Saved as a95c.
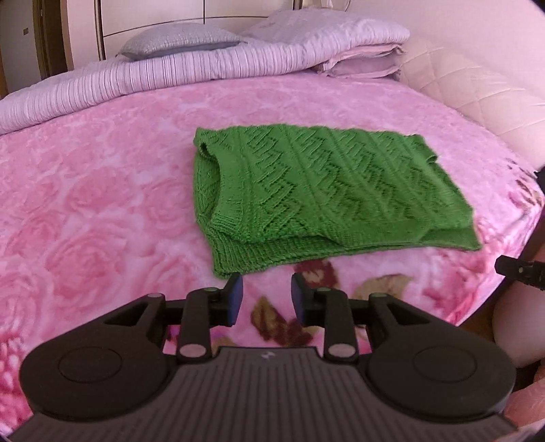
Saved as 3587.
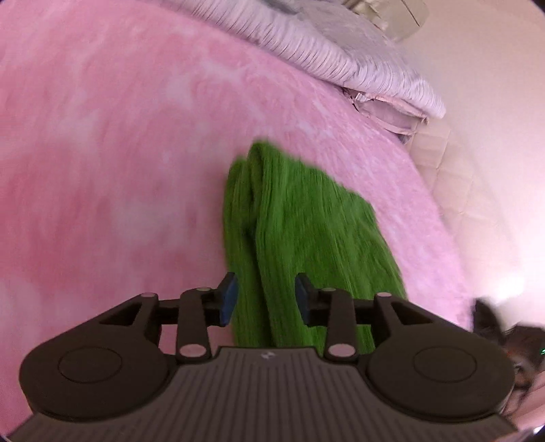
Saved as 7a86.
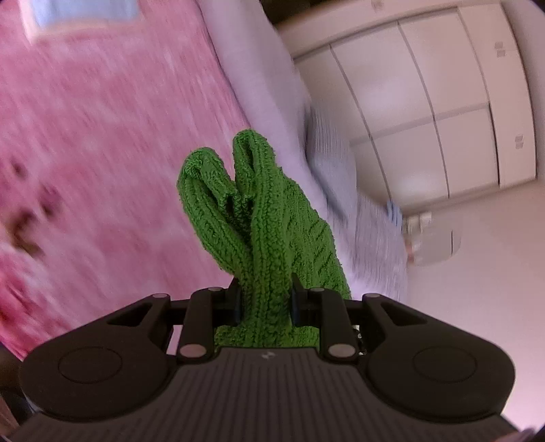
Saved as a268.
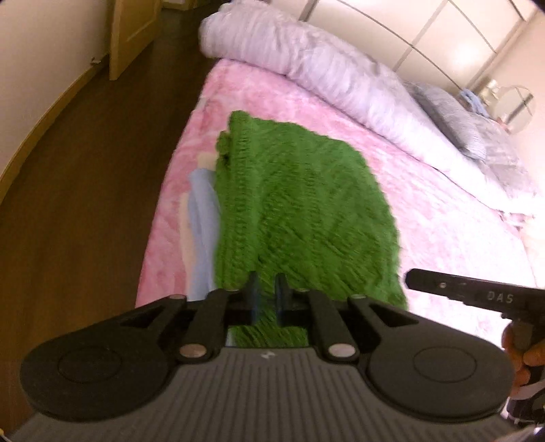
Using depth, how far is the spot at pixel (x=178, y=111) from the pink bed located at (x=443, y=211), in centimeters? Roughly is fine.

Straight line: 118 cm.

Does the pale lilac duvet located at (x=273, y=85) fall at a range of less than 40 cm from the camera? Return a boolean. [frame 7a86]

False

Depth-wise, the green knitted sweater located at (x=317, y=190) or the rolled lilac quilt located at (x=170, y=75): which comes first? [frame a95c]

Going with the green knitted sweater.

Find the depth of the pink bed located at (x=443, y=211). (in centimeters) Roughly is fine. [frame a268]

61 cm, roughly.

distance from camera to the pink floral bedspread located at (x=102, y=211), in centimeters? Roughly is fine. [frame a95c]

It's 28 cm away.

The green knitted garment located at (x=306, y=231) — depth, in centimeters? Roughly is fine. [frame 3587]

Roughly 20 cm.

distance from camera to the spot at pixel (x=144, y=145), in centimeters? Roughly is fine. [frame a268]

I'd estimate 96 cm.

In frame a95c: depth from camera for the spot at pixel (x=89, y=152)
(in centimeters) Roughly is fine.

The camera is 40 cm from the spot at pixel (x=89, y=152).

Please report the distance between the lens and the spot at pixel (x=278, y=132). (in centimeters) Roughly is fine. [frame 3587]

36 cm.

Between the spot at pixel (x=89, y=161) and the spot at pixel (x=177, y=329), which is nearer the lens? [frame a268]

It's the spot at pixel (x=177, y=329).

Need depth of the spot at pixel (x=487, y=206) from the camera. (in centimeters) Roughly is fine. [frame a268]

Roughly 86 cm.

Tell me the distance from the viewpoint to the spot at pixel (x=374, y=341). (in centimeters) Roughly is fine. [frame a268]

About 7 cm.

